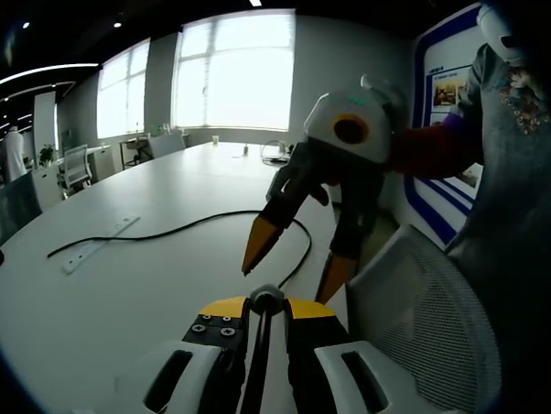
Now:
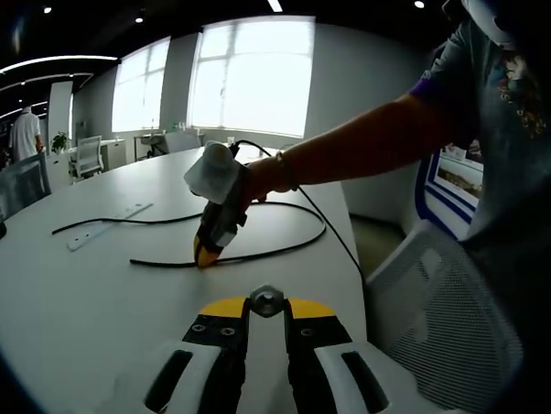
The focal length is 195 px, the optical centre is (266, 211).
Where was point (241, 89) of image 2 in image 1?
[223, 86]
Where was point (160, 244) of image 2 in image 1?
[150, 259]
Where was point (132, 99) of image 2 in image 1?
[115, 104]
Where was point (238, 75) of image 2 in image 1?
[219, 72]
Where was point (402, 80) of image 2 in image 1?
[384, 66]
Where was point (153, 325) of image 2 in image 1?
[151, 341]
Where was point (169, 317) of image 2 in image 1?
[165, 332]
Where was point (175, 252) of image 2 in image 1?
[164, 267]
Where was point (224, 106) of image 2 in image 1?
[207, 104]
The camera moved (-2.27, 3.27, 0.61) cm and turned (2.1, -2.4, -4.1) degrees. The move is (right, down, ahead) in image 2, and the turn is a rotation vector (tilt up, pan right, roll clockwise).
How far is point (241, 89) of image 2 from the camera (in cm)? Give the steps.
Same point in image 1: (223, 86)
Lens distortion: too large to triangulate
Estimated depth: about 231.4 cm
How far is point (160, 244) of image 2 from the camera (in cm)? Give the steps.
Same point in image 1: (150, 259)
Lens distortion: too large to triangulate
Estimated depth: about 35.9 cm
